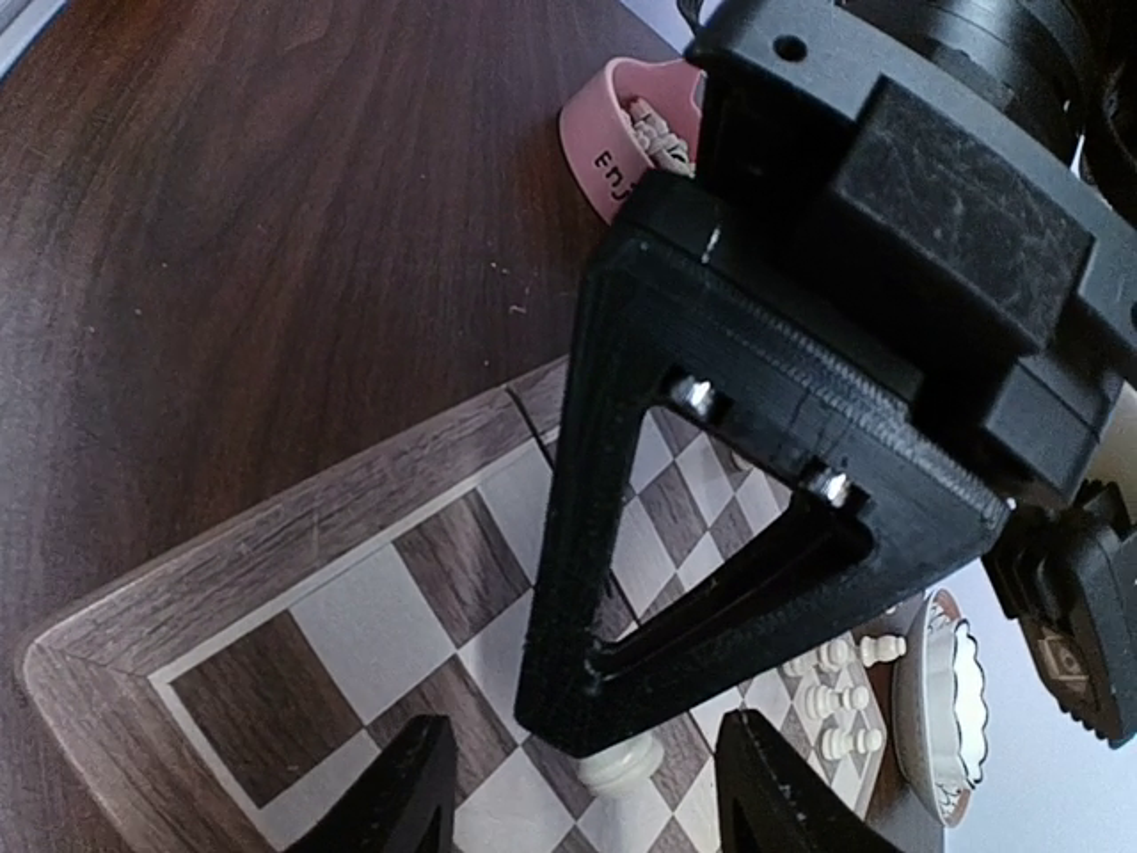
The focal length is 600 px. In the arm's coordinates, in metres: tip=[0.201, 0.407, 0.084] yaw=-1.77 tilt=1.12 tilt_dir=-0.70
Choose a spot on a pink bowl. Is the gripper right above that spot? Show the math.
Pink bowl: at (606, 159)
Going straight down, the gripper lands at: (587, 745)
Error right in the picture ≈ 0.061 m
Error up in the picture ≈ 0.246 m
Picture right, in the arm's axes = (cos(yaw), sin(yaw)) = (cos(-1.77), sin(-1.77)) = (-0.198, -0.980)
Picture up, in the arm's axes = (-sin(yaw), cos(yaw)) = (0.980, -0.198)
Move = error right * picture right + error up * picture up = 0.061 * (-0.198, -0.980) + 0.246 * (0.980, -0.198) = (0.229, -0.108) m
Goal = tip + move = (0.201, 0.407) + (0.229, -0.108) = (0.430, 0.299) m
Length of the move = sqrt(0.229^2 + (-0.108)^2) = 0.253 m
Lined up (within 0.02 m)? 0.253 >= 0.02, so no
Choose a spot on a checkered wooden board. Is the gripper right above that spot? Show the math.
Checkered wooden board: at (404, 629)
Going straight down, the gripper lands at: (587, 745)
Error right in the picture ≈ -0.011 m
Error up in the picture ≈ 0.023 m
Picture right, in the arm's axes = (cos(yaw), sin(yaw)) = (cos(-1.77), sin(-1.77)) = (-0.198, -0.980)
Picture up, in the arm's axes = (-sin(yaw), cos(yaw)) = (0.980, -0.198)
Move = error right * picture right + error up * picture up = -0.011 * (-0.198, -0.980) + 0.023 * (0.980, -0.198) = (0.025, 0.006) m
Goal = tip + move = (0.201, 0.407) + (0.025, 0.006) = (0.226, 0.413) m
Length of the move = sqrt(0.025^2 + 0.006^2) = 0.026 m
Lined up (within 0.02 m)? 0.026 >= 0.02, so no
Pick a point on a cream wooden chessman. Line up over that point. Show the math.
Cream wooden chessman: at (839, 741)
Going straight down, the gripper lands at: (587, 745)
Error right in the picture ≈ 0.206 m
Error up in the picture ≈ -0.016 m
Picture right, in the arm's axes = (cos(yaw), sin(yaw)) = (cos(-1.77), sin(-1.77)) = (-0.198, -0.980)
Picture up, in the arm's axes = (-sin(yaw), cos(yaw)) = (0.980, -0.198)
Move = error right * picture right + error up * picture up = 0.206 * (-0.198, -0.980) + (-0.016) * (0.980, -0.198) = (-0.056, -0.199) m
Goal = tip + move = (0.201, 0.407) + (-0.056, -0.199) = (0.145, 0.208) m
Length of the move = sqrt((-0.056)^2 + (-0.199)^2) = 0.207 m
Lined up before the move (within 0.02 m)? 0.207 >= 0.02, so no
